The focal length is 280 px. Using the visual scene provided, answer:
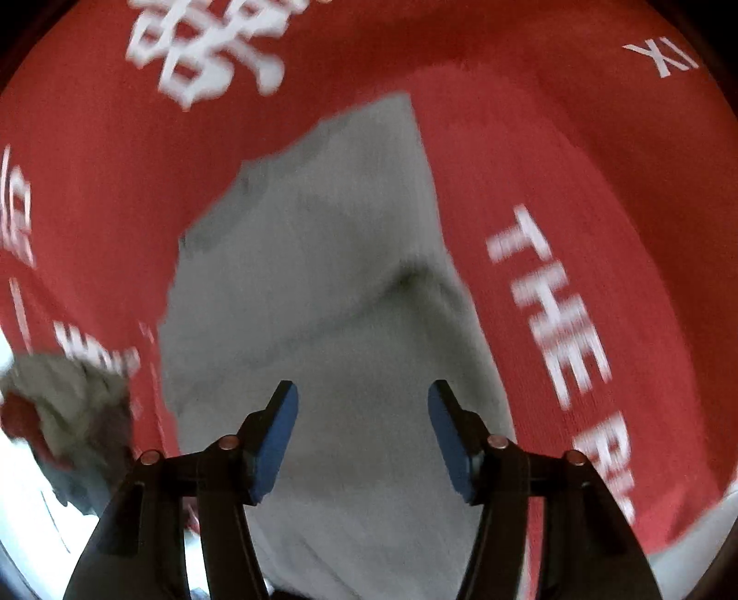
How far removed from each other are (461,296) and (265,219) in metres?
0.178

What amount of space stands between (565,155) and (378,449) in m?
0.211

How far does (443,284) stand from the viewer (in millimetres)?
150

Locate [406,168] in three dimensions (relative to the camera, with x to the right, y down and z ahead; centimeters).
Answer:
(2.8, -9.1, 16.4)

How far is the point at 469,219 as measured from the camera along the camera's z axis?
151mm

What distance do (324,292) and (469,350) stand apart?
0.309 ft

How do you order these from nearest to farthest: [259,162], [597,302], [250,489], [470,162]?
[250,489] → [597,302] → [470,162] → [259,162]

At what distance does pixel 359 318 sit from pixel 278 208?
0.422ft

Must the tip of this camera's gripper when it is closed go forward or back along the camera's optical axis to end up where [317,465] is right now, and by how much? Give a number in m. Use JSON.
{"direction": "forward", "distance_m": 0.031}

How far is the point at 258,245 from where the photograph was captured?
0.232m

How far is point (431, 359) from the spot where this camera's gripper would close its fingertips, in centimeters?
4.2

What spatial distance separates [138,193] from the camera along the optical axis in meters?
0.228

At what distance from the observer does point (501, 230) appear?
142 millimetres

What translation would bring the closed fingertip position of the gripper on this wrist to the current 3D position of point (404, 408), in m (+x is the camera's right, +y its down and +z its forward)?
(0.022, 0.018, 0.019)

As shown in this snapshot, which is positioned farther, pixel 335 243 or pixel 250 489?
pixel 335 243

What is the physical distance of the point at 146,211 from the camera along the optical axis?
0.828 ft

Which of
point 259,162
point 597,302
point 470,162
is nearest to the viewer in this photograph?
point 597,302

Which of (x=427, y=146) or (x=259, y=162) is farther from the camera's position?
(x=259, y=162)

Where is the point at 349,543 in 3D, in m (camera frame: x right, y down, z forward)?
(-0.009, 0.152, 0.139)

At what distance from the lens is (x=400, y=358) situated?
6.09 inches

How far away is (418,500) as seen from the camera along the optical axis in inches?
5.20

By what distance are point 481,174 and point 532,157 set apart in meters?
0.037

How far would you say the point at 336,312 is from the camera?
171 millimetres

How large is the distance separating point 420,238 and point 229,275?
0.191 meters

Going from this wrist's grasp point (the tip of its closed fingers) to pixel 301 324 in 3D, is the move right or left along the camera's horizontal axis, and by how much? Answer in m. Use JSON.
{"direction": "left", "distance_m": 0.042}

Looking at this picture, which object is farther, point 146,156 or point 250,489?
point 146,156

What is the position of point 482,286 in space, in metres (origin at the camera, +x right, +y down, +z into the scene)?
(0.065, -0.013, 0.145)
